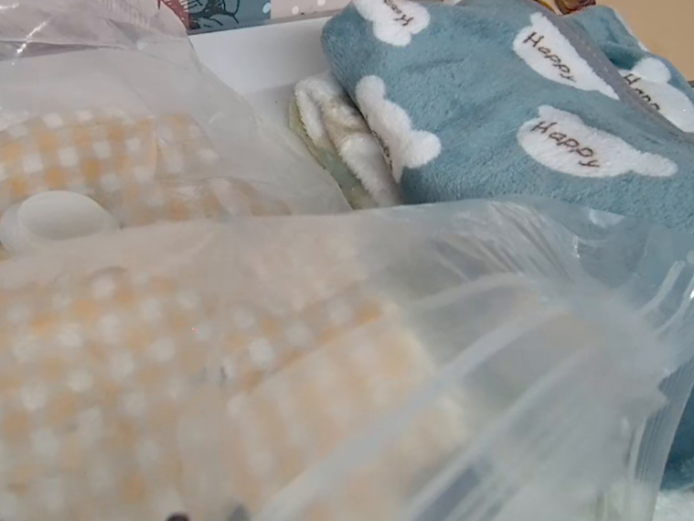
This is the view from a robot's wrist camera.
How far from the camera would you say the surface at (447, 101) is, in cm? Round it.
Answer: ~41 cm
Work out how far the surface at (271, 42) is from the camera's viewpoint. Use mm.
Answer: ~568 mm
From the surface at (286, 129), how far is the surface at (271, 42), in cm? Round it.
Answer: ~12 cm
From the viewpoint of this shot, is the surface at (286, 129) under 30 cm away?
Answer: no
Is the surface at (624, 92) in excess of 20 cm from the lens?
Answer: yes
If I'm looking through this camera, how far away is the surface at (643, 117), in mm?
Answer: ~434 mm
